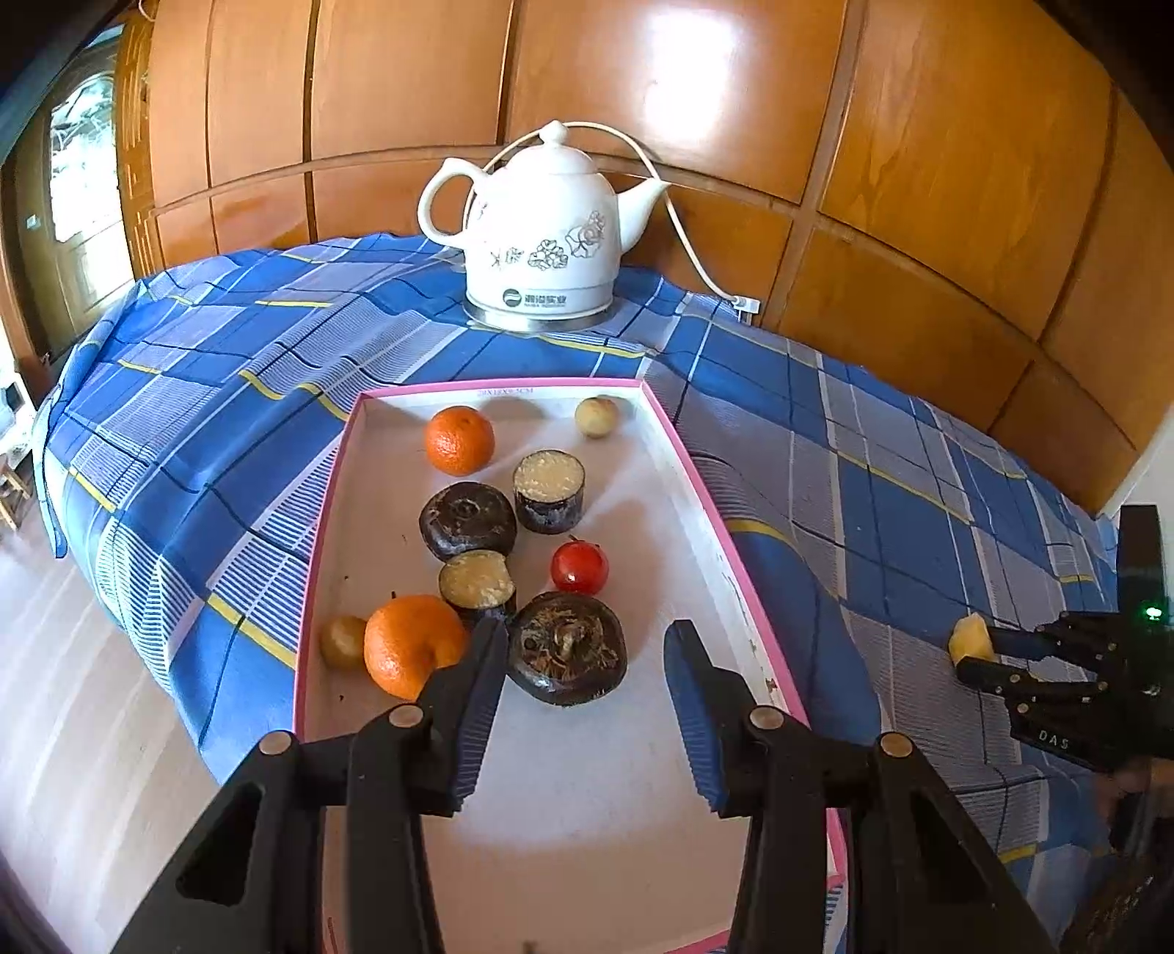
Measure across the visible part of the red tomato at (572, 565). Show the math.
Physical size ≈ 2.6 cm
Edge pixels: (549, 562), (608, 572)
Size in the image = √((608 - 549)² + (572 - 562)²) = 60 px
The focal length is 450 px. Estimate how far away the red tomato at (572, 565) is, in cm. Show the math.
Distance from the camera = focal length × physical size / size in the image = 450 × 2.6 / 60 = 19.5 cm
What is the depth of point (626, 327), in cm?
41.7
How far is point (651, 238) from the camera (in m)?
0.478
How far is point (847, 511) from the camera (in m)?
0.287
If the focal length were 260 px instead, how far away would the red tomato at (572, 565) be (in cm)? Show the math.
Distance from the camera = focal length × physical size / size in the image = 260 × 2.6 / 60 = 11.3 cm
